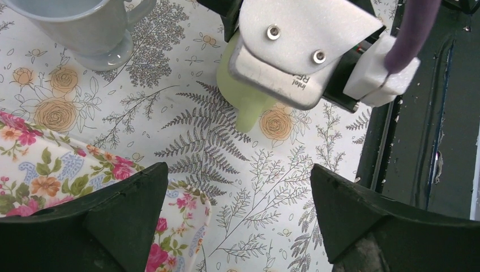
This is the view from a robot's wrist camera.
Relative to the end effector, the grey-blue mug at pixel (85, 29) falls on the left.
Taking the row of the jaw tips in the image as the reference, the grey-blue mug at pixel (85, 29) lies above it.
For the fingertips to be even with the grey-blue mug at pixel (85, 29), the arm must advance 111 millimetres.
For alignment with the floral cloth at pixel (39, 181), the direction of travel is left.
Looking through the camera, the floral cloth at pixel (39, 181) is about 232 millimetres away.
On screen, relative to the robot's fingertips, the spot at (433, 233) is lower.
